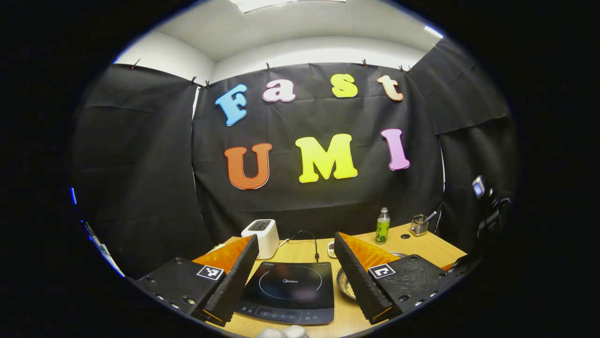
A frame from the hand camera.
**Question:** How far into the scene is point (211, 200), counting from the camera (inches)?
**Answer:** 32.6in

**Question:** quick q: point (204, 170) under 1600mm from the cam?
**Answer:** yes

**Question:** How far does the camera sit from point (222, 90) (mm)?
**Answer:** 854mm

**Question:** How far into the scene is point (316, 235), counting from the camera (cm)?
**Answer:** 79.4cm

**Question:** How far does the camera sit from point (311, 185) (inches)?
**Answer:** 32.2in

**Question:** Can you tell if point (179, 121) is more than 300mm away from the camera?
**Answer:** yes

